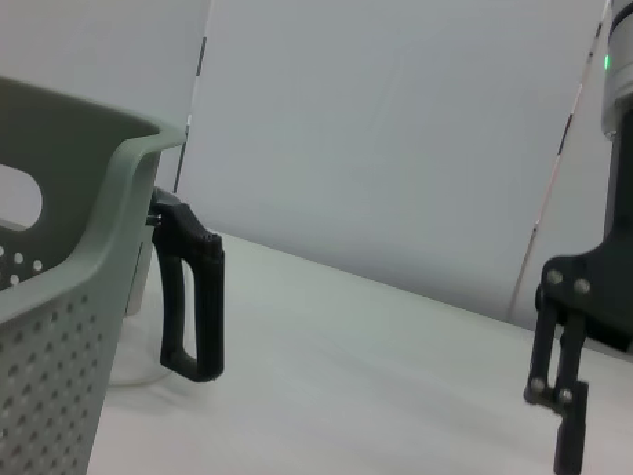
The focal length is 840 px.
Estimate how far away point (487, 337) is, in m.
0.79
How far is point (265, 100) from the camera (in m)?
0.92
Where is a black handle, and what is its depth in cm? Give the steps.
Pixel: (182, 239)
Edge pixels: (185, 204), (197, 382)
Span in pixels = √((197 − 185)² + (382 − 204)²) = 178 px
Real span ≈ 11.1 cm
Depth = focal length × real span / span in pixels = 840 × 11.1 / 178 = 52.4 cm
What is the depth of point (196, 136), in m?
0.95
